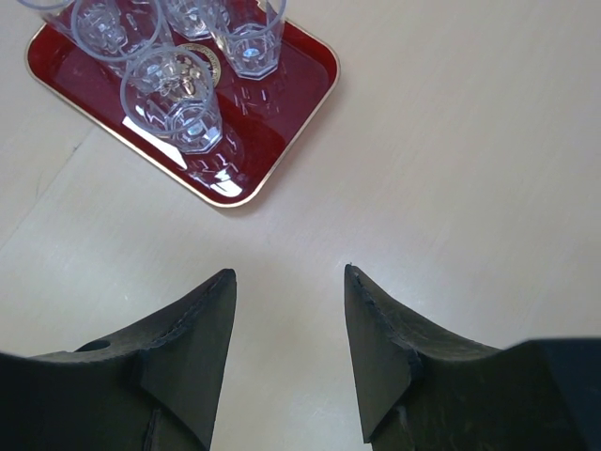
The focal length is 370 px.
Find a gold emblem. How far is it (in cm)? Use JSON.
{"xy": [208, 55], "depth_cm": 32.9}
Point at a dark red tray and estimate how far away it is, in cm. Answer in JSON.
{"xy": [266, 113], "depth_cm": 32.3}
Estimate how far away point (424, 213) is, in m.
0.315
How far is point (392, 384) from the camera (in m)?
0.069
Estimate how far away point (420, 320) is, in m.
0.090
